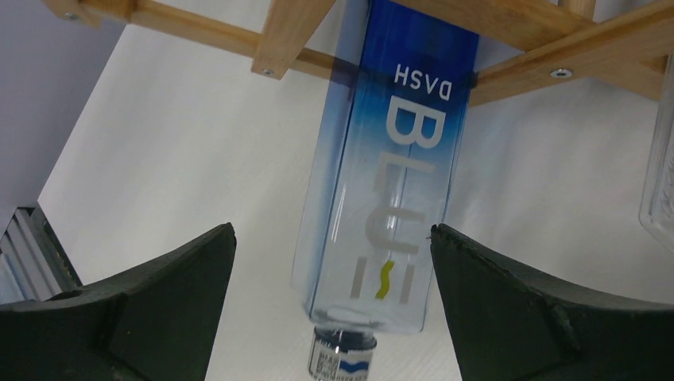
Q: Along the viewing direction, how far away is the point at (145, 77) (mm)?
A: approximately 402 mm
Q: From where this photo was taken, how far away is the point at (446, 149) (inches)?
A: approximately 6.3 in
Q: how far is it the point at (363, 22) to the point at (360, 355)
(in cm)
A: approximately 15.9 cm
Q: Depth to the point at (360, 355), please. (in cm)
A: approximately 16.7 cm
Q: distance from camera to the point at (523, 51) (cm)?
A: approximately 15.6 cm
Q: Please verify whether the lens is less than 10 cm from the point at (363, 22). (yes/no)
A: no
